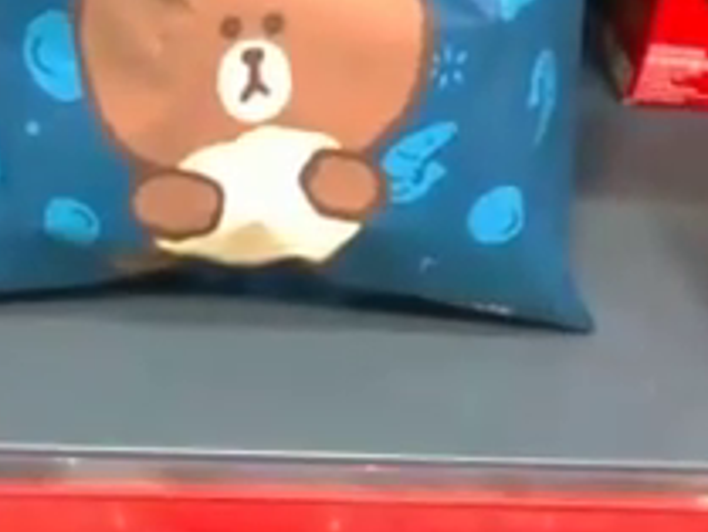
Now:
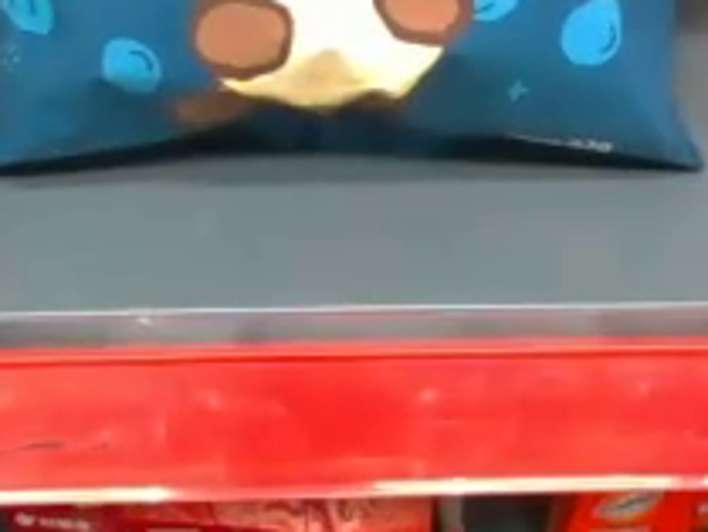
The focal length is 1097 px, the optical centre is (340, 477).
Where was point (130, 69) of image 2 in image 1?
[71, 224]
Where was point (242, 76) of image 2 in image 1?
[174, 237]
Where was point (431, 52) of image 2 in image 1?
[350, 227]
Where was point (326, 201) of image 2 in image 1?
[248, 346]
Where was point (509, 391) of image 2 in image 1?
out of view
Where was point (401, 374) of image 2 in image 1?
[310, 517]
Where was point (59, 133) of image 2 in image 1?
out of view
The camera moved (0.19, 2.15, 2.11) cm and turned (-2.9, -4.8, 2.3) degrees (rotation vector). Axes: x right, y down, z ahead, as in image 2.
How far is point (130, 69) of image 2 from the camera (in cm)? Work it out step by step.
In image 1: (71, 224)
Lens distortion: small
Corrected for the turn = (71, 224) rotated by (2.9, 4.8, -2.3) degrees = (153, 179)
Parallax in y = 179 - 69 = 110 px
Pixels from centre = 179 - 477 = -298 px
Depth = (focal length * move down - pixels from centre * move ahead) / parallax = (1097 * 2.15 - (-298) * 2.11) / 110 = (2358.55 - (-628.78)) / 110 = 2987.33 / 110 = 27.2 cm
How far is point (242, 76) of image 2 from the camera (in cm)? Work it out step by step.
In image 1: (174, 237)
Lens distortion: small
Corrected for the turn = (174, 237) rotated by (2.9, 4.8, -2.3) degrees = (255, 186)
Parallax in y = 186 - 76 = 110 px
Pixels from centre = 186 - 477 = -291 px
Depth = (focal length * move down - pixels from centre * move ahead) / parallax = (1097 * 2.15 - (-291) * 2.11) / 110 = (2358.55 - (-614.01)) / 110 = 2972.56 / 110 = 27.0 cm
